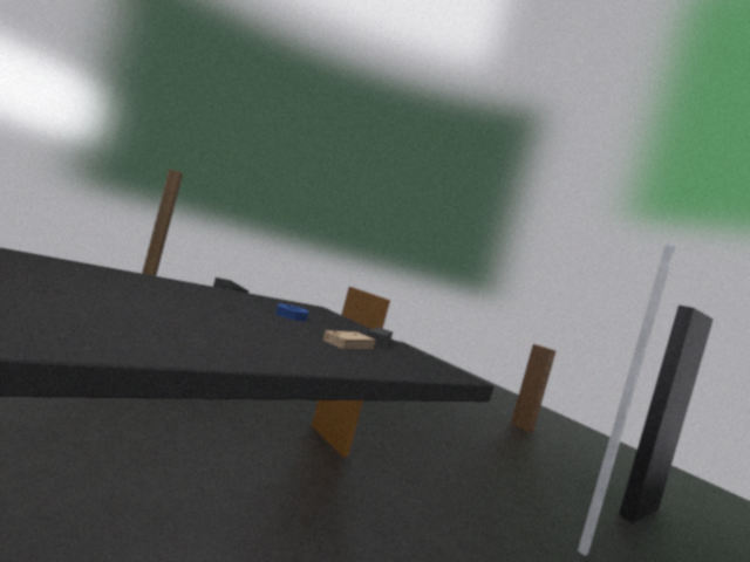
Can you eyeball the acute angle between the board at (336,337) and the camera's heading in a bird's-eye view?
35°.

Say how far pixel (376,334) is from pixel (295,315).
17.2 centimetres.

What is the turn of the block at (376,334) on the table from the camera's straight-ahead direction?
12°.

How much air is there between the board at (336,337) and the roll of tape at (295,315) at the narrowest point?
12.7 centimetres.

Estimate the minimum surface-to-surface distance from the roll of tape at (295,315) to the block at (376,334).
14.2 centimetres.

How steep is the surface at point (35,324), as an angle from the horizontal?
0°.

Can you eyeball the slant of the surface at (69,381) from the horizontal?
90°.

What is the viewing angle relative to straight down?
89°.

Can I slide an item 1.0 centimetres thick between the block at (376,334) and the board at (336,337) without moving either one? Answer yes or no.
Yes.

